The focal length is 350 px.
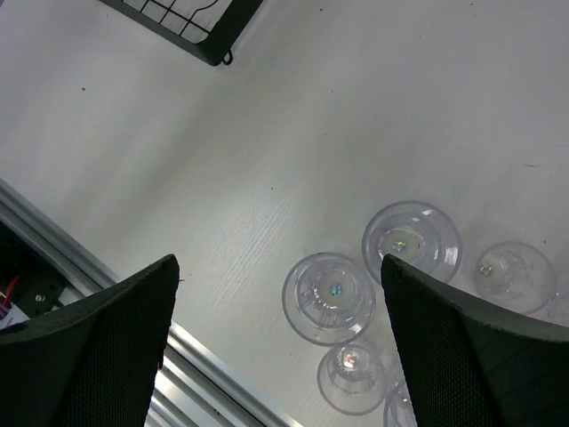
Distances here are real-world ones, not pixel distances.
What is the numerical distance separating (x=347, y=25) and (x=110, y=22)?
34.1 centimetres

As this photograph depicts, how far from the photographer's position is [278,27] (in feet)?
1.447

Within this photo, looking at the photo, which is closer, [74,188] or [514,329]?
[514,329]

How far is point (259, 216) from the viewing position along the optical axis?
1.384 ft

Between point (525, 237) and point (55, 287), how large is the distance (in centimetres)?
57.0

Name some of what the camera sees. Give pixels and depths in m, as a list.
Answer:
- unloaded cups (329,298): 0.395 m

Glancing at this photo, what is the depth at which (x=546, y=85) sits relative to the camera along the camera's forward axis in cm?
36.7

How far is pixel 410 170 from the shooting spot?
0.389 metres

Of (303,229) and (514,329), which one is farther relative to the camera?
(303,229)

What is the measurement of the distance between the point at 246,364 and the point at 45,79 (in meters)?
0.502

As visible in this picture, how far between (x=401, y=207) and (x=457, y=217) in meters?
0.059

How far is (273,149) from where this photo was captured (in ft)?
1.400

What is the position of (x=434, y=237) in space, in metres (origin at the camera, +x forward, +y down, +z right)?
(0.377, 0.025, 0.165)

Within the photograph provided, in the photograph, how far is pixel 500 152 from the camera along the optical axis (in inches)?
14.59

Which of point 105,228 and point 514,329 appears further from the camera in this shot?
point 105,228

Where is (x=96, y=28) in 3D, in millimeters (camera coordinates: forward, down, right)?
(504, -272, -273)

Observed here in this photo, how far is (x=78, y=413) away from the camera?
0.250ft

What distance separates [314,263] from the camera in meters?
0.402
